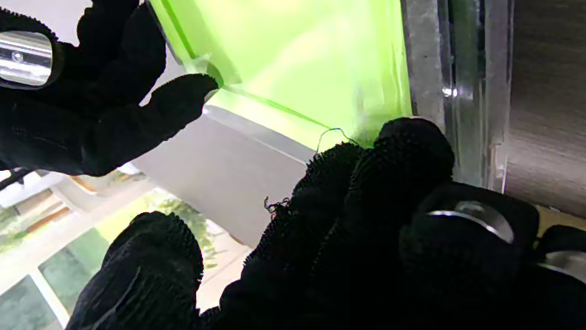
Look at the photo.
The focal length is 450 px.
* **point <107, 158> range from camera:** 6.8in
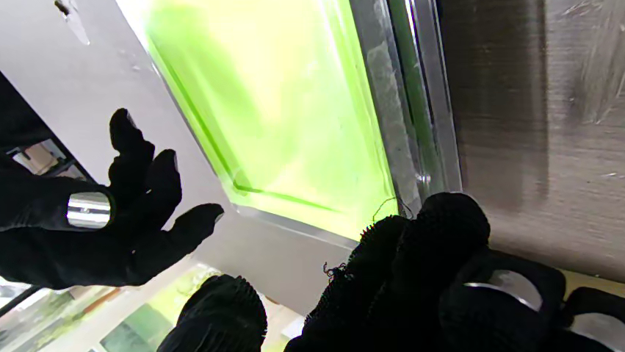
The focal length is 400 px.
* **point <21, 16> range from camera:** 19.5in
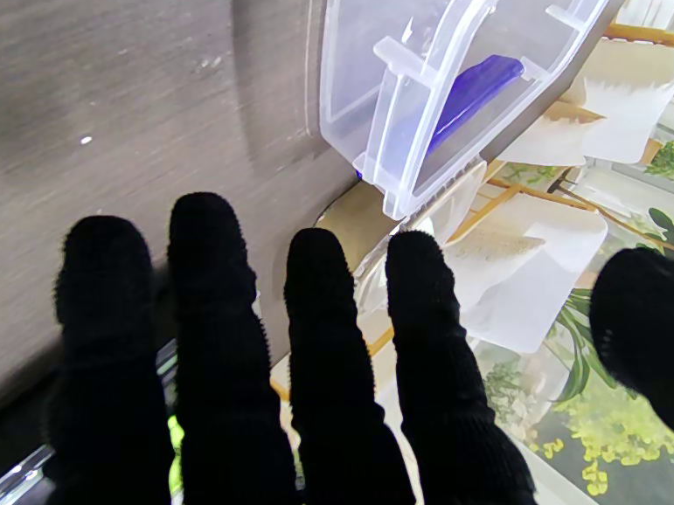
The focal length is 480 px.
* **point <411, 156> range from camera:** 8.5in
